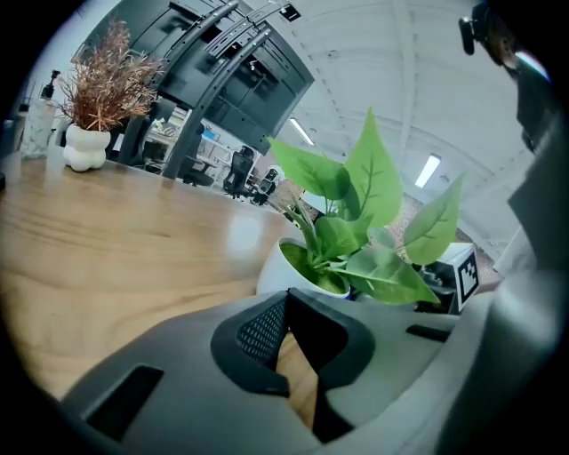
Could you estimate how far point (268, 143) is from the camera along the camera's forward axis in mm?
724

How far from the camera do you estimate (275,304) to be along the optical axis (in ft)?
0.278

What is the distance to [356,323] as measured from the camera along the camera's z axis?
5.6cm

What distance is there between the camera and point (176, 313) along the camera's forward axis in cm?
9.0

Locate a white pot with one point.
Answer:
(278, 269)

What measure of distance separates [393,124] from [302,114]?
2163 millimetres

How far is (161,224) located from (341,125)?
145.34 inches

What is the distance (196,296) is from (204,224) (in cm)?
16.3

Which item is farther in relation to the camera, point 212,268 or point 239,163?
point 239,163

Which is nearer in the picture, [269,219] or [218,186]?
[269,219]

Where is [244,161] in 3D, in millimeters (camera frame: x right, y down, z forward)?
(-703, -1094, 2063)

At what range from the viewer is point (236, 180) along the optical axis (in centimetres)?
213.2

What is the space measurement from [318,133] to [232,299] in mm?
4281

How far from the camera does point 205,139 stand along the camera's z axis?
234.5cm

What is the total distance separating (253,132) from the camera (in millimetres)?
624

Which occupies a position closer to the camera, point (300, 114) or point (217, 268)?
point (217, 268)

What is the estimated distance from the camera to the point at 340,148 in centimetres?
342.3

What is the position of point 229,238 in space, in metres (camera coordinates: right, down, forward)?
(-0.112, 0.024, 0.254)
